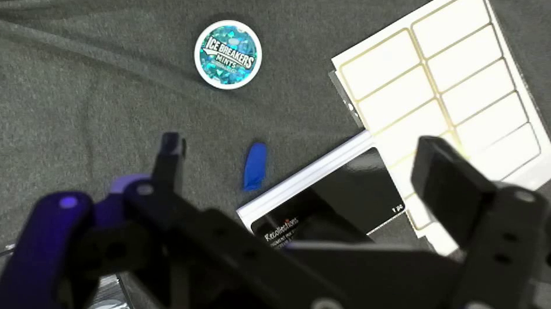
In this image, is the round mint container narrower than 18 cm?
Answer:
Yes
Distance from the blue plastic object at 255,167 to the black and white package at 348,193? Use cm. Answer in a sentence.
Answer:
They're about 12.3 cm apart.
